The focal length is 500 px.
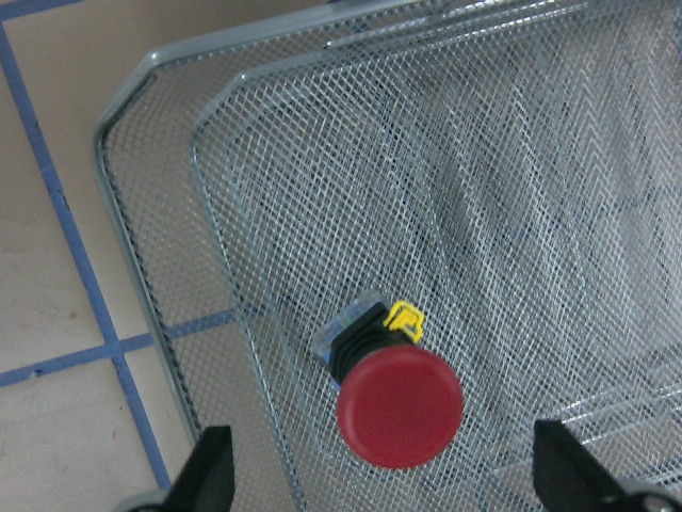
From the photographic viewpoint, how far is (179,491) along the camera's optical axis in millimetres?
111

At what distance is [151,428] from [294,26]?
1.056 feet

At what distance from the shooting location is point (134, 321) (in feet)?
1.19

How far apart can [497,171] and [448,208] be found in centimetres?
3.8

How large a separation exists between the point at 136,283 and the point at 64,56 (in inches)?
8.73

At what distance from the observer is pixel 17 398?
36.1cm

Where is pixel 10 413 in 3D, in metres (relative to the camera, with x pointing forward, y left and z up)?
(0.363, 0.245, -0.116)

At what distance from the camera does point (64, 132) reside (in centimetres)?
33.7

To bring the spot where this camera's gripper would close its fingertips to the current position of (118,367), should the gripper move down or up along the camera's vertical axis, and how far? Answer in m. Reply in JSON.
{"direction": "down", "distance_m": 0.025}

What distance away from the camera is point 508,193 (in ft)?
1.01

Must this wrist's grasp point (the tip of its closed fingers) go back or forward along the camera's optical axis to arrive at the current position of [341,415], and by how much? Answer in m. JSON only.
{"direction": "forward", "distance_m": 0.019}

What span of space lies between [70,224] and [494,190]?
0.29 m

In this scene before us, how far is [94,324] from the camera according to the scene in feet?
1.18

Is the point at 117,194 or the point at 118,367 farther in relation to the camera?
the point at 118,367

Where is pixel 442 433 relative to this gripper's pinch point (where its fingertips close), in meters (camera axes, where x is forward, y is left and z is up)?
(0.018, -0.024, -0.006)

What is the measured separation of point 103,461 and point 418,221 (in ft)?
0.98

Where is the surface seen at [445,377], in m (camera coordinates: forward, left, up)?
(0.179, -0.037, -0.044)

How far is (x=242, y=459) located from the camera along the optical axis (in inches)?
15.24

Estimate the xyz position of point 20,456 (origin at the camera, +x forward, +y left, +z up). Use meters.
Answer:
(0.369, 0.242, -0.150)

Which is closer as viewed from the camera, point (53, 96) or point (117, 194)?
point (117, 194)

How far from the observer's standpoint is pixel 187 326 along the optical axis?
1.200ft

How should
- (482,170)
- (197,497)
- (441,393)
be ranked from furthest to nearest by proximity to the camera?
(482,170) → (441,393) → (197,497)

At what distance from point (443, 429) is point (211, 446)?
0.09 m

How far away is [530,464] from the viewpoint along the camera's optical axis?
0.31 m

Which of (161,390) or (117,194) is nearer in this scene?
(117,194)

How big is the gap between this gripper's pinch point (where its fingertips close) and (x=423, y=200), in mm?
175

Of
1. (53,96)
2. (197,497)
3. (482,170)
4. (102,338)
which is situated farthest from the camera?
(102,338)
